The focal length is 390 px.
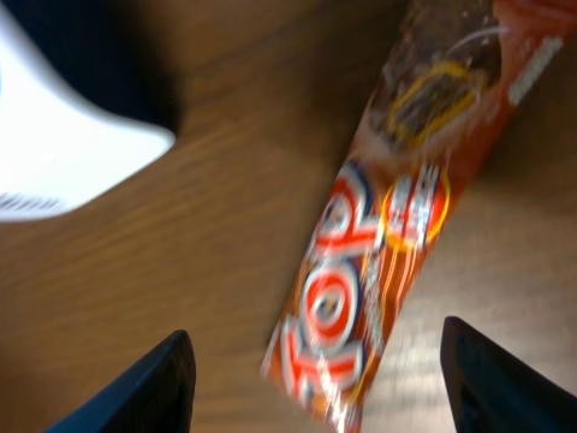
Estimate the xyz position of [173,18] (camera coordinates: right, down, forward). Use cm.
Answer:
(-4.8, -8.3, 16.5)

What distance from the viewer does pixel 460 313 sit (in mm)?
145

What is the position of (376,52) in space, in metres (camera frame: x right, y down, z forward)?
(0.032, -0.059, 0.139)

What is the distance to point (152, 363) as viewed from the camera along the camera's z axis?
0.077 meters

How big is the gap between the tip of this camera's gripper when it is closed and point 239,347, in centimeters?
9.8

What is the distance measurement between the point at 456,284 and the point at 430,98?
0.071m

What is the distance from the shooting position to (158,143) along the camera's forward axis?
0.536ft

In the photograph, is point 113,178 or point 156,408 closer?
point 156,408

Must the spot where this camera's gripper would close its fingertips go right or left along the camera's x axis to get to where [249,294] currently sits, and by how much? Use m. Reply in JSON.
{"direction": "left", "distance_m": 0.022}

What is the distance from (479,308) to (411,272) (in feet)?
0.099

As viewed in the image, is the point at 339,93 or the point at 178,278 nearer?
the point at 339,93

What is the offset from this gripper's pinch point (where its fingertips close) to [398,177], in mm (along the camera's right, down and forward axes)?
(30, -47, 26)

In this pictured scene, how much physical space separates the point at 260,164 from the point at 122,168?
0.204ft

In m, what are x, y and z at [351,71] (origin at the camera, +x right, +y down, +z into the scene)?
(0.024, -0.054, 0.143)

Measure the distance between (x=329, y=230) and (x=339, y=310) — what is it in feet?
0.095

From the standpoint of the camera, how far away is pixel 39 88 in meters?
0.116

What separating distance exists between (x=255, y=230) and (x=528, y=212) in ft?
0.345

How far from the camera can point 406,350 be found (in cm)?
15.5

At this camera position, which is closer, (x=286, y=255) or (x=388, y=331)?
(x=388, y=331)

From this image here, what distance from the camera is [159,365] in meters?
0.078

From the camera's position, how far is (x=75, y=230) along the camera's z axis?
209 mm

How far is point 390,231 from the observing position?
0.420 ft

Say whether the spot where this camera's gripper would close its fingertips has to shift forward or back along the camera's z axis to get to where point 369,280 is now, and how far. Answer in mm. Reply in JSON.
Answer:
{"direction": "forward", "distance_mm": 39}

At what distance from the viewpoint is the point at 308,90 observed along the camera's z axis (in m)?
0.150

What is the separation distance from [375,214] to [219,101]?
0.084m

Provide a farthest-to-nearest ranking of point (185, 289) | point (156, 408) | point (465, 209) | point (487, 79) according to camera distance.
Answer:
point (185, 289) > point (465, 209) > point (487, 79) > point (156, 408)

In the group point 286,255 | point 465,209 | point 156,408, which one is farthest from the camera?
point 286,255
